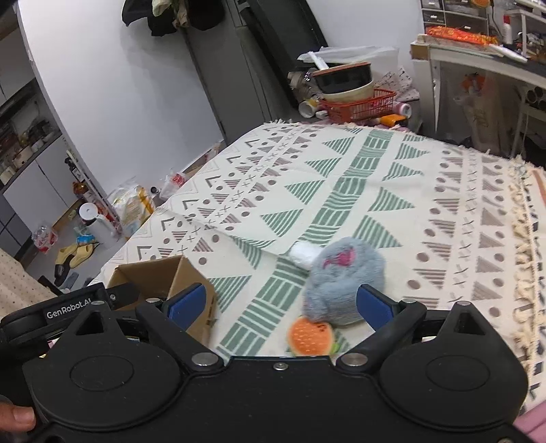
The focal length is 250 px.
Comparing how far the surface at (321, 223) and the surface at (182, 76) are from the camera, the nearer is the surface at (321, 223).
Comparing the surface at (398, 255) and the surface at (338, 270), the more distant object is the surface at (398, 255).
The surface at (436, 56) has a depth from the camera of 365 millimetres.
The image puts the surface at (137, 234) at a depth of 549 millimetres.
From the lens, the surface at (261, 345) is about 291 millimetres away.
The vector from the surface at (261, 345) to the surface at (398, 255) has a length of 215 millimetres.
